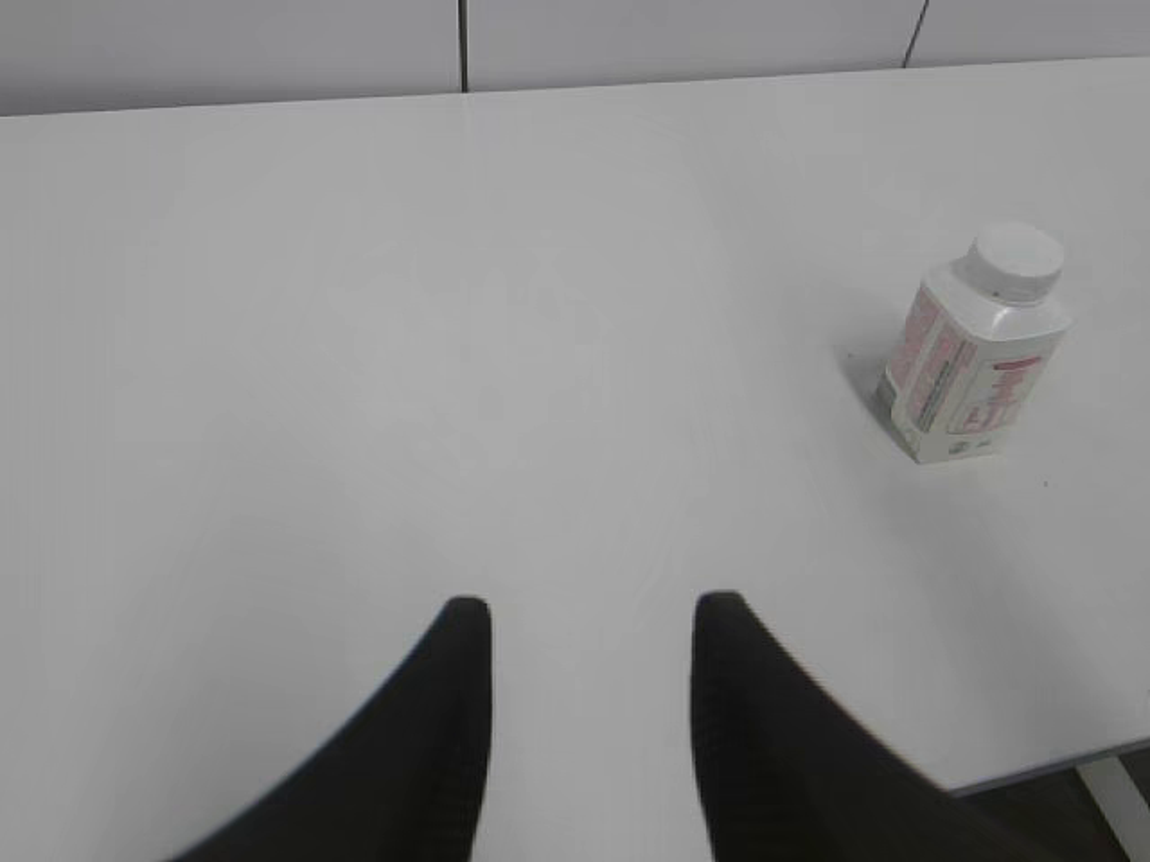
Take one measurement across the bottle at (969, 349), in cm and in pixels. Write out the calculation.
Physical size ≈ 10.5 cm
Edges: (909, 453), (1038, 230)
Apparent size = √((1038 − 909)² + (453 − 230)²) = 258 px
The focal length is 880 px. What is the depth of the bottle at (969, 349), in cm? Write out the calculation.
Distance from the camera = focal length × physical size ÷ apparent size = 880 × 10.5 ÷ 258 = 35.8 cm
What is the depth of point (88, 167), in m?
0.519
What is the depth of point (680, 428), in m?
0.400
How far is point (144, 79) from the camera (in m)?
0.558
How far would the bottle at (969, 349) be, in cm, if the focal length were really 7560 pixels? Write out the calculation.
Distance from the camera = focal length × physical size ÷ apparent size = 7560 × 10.5 ÷ 258 = 307.7 cm
